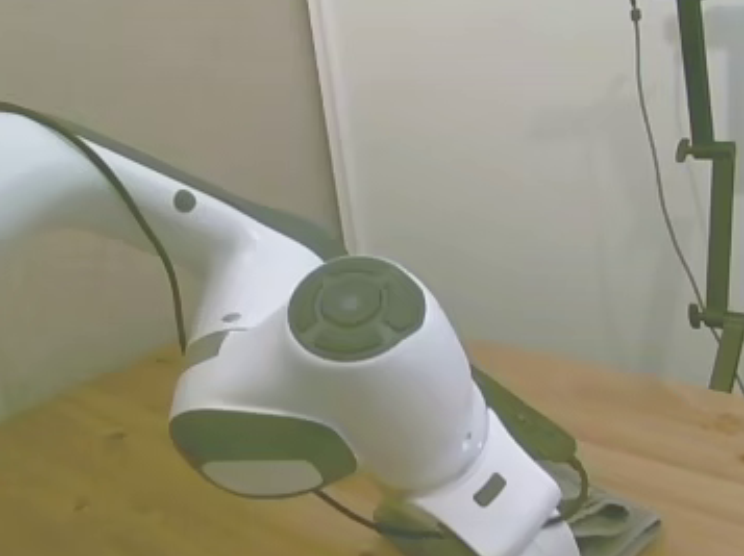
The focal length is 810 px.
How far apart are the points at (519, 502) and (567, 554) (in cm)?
6.0
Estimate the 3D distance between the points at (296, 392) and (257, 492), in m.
0.087
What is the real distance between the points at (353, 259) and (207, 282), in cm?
12.8
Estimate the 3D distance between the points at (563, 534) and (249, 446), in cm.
20.5
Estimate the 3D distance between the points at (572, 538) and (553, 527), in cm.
1.9
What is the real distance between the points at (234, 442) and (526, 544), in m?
0.189
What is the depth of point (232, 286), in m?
0.502
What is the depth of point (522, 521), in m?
0.477
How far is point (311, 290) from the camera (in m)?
0.432
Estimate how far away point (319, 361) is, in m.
0.412
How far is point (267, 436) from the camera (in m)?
0.439
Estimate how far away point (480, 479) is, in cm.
49.1
